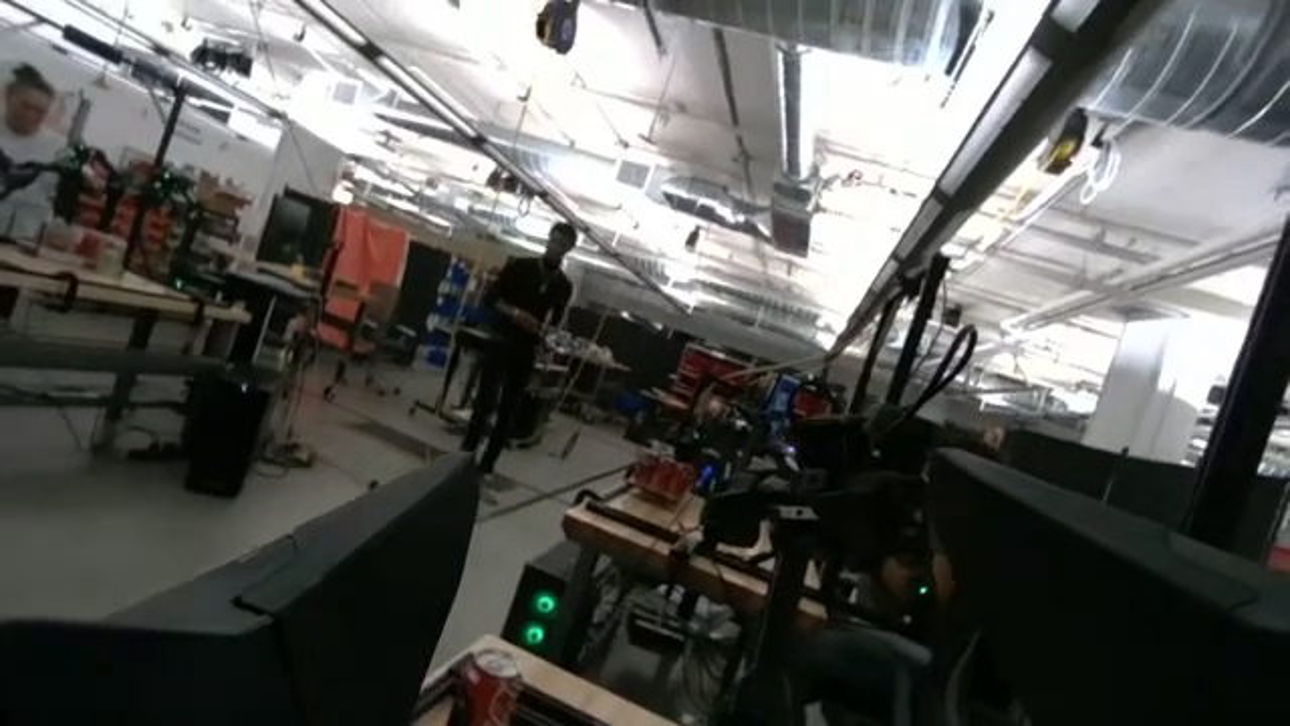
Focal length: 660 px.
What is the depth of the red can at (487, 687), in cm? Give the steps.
Actual size ≈ 6.2 cm
Edges: (462, 687), (521, 687)
Size in the image = 521 - 462 = 59 px
Distance = focal length * actual size / size in the image = 660 * 6.2 / 59 = 69.4 cm
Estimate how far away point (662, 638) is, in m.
2.81
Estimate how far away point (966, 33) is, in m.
2.12
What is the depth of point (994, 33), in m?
2.19
